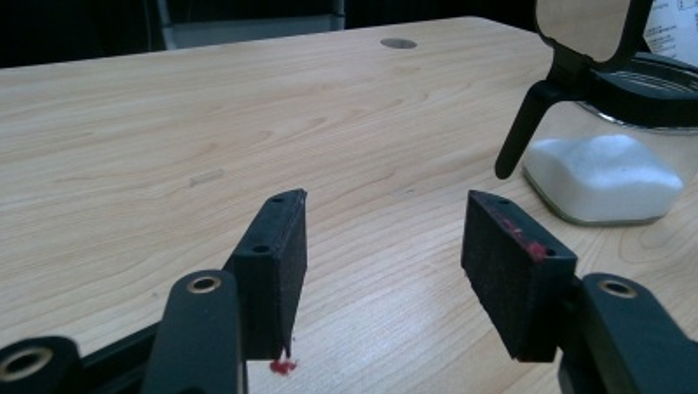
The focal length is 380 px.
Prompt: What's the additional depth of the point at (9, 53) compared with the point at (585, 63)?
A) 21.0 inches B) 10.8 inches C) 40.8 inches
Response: C) 40.8 inches

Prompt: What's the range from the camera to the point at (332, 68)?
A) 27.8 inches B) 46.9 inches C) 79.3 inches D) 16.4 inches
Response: D) 16.4 inches

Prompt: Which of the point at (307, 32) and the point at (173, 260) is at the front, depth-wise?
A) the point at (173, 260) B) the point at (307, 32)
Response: A) the point at (173, 260)

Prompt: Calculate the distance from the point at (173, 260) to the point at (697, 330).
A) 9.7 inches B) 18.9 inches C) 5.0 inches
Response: A) 9.7 inches

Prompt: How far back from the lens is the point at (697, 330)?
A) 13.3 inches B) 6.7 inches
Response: B) 6.7 inches

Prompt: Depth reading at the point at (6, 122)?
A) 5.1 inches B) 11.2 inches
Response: B) 11.2 inches

